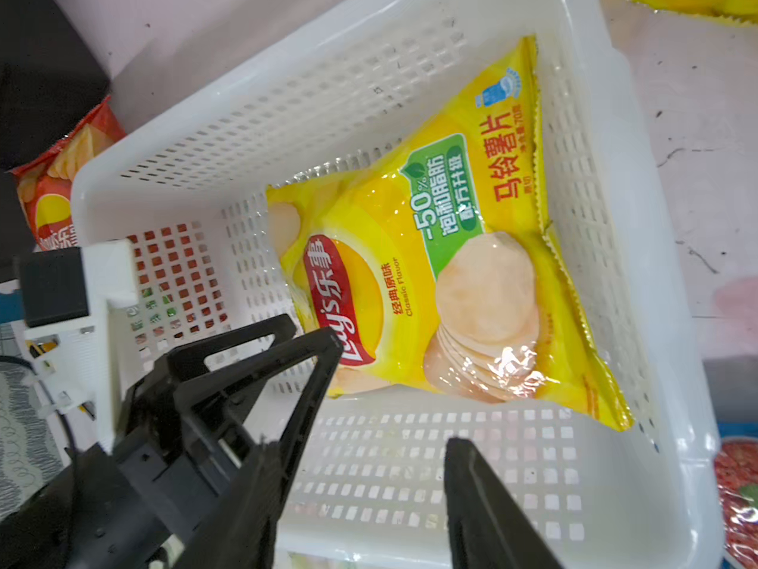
Give the up/down error between the gripper's forward axis and the white basket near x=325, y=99, measured in the wrist camera view. Up by 48 mm
Horizontal alignment with the yellow bag near x=420, y=261 requires moving which way, left or right? Right
How far is the white basket laterally from where the fingertips are? Left by 22 mm
how much further forward from the fingertips to the yellow bag near x=420, y=261 Approximately 120 mm
how far ahead of the gripper tips is the white basket along its axis Approximately 188 mm
